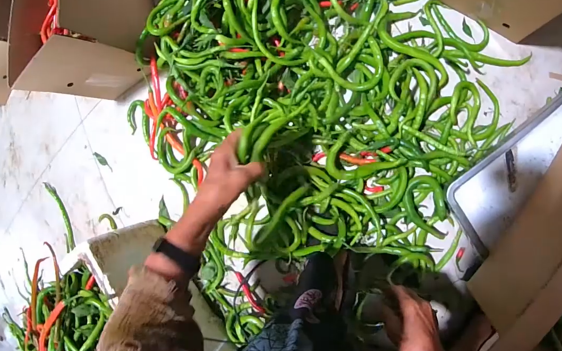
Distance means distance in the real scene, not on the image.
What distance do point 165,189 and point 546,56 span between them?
89.5cm

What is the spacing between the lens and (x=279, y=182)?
0.606 meters

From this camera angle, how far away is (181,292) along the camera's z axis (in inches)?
15.07

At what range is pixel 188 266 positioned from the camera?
0.398 meters

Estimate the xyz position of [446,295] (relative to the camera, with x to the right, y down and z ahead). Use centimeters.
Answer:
(33.3, 25.4, 58.0)

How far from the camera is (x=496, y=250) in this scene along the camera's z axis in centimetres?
43.4

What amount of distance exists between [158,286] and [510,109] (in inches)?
26.06

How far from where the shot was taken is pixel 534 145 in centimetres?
42.8

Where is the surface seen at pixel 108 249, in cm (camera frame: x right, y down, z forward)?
(-33.4, 14.0, 55.2)

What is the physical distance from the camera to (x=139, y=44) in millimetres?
583

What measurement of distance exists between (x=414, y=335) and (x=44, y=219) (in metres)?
1.153

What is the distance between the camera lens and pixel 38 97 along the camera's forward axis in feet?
2.787

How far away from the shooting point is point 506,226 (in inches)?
17.34

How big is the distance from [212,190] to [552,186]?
19.73 inches

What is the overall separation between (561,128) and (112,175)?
39.78 inches

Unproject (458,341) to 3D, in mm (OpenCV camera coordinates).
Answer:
(384, 385, 593)

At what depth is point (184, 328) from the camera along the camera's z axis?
1.225ft
